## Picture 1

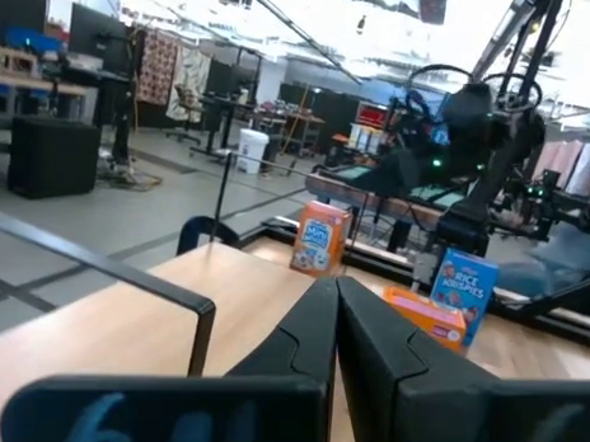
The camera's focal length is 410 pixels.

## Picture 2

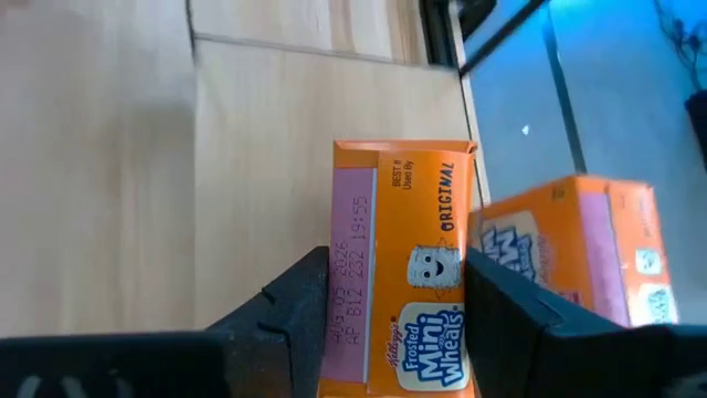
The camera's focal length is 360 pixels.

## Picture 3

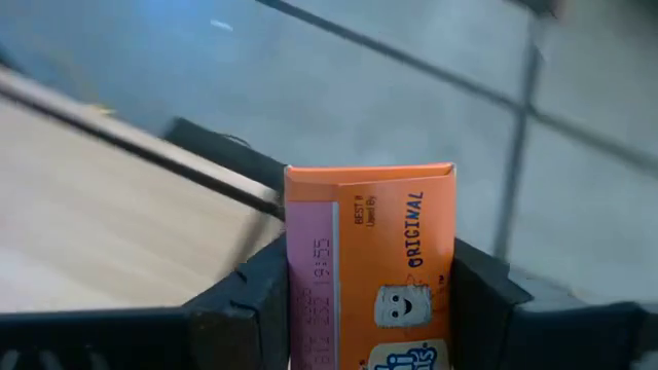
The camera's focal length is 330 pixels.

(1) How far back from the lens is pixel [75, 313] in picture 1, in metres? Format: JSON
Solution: {"value_m": 0.36}
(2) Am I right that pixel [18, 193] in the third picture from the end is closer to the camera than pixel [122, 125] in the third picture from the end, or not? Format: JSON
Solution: {"value": true}
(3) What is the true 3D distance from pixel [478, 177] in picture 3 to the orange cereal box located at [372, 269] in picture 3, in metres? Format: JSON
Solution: {"value_m": 1.59}
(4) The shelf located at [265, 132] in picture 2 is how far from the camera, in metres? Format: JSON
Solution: {"value_m": 0.22}
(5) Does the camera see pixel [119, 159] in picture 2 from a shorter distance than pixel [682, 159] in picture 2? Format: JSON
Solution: {"value": true}
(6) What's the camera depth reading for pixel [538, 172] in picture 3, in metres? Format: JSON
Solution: {"value_m": 1.60}
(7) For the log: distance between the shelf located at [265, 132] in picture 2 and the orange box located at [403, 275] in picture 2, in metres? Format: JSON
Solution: {"value_m": 0.16}
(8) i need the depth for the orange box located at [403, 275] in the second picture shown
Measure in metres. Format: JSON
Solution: {"value_m": 0.09}
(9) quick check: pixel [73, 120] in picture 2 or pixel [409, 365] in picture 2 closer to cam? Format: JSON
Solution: {"value": "pixel [409, 365] in picture 2"}
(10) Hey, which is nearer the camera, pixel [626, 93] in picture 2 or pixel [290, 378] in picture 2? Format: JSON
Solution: {"value": "pixel [290, 378] in picture 2"}
